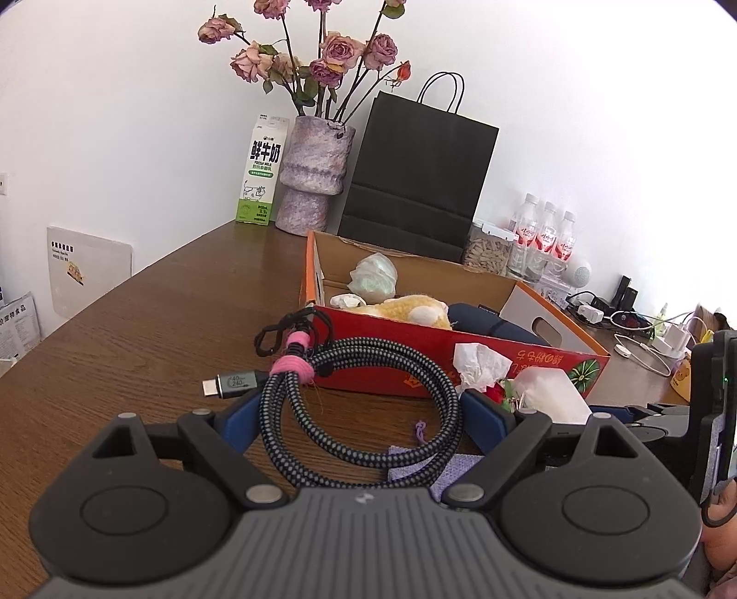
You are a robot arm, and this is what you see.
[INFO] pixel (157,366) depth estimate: 0.232 metres
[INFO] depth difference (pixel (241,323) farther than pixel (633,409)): 0.100 metres
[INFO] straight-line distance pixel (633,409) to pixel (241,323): 0.383 metres
